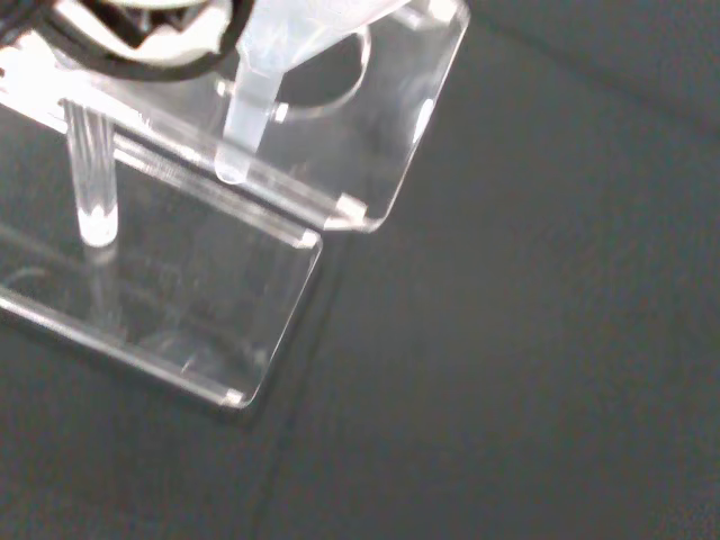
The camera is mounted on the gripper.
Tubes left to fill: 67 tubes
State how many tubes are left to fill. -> There are 67 tubes left to fill.
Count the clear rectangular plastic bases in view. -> There are two clear rectangular plastic bases in view.
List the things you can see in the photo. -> I can see two clear plastic stands, a clear tube, a translucent funnel-like piece, part of a black and white object at the top edge, and a dark surface.
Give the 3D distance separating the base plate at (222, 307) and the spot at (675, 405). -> Approximately 267 mm
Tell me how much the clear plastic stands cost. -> I can't tell what the clear plastic stands cost from a photo.
